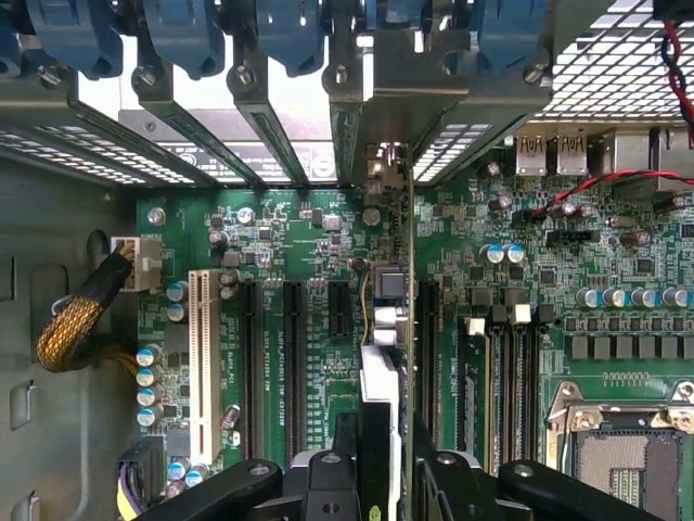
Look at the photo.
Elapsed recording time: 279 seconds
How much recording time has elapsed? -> 279 seconds
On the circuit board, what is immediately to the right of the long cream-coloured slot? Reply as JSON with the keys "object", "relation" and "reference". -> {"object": "long black slot", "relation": "right of", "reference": "long cream-coloured slot"}
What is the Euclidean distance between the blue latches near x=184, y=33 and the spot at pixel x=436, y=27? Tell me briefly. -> That's roughly 4.9 centimeters.
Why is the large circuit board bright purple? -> The large circuit board is green, not purple.
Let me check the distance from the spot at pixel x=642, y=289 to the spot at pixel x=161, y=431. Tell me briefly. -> approx 23.5 centimeters
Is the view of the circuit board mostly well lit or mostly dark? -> Mostly well lit
